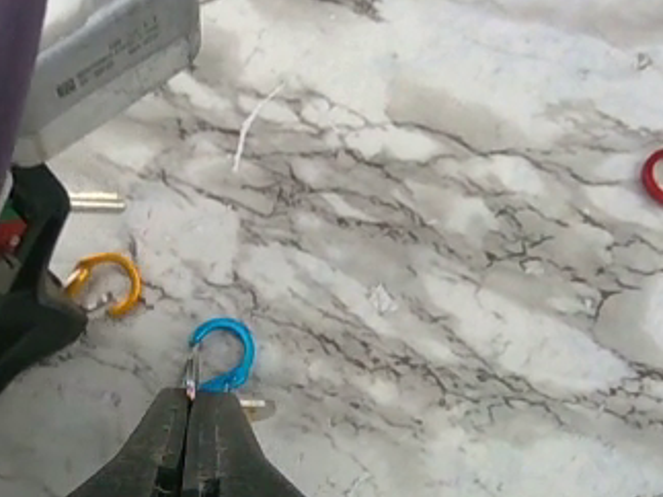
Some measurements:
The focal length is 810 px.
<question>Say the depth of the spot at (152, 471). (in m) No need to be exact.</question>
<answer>0.10</answer>
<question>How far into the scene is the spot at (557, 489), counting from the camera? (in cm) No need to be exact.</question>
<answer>27</answer>
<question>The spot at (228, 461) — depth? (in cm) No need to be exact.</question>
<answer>10</answer>
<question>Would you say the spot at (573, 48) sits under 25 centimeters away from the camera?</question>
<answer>no</answer>
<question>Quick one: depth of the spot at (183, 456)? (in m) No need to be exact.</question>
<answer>0.10</answer>
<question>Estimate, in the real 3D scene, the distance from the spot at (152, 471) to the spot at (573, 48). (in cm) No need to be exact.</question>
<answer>29</answer>
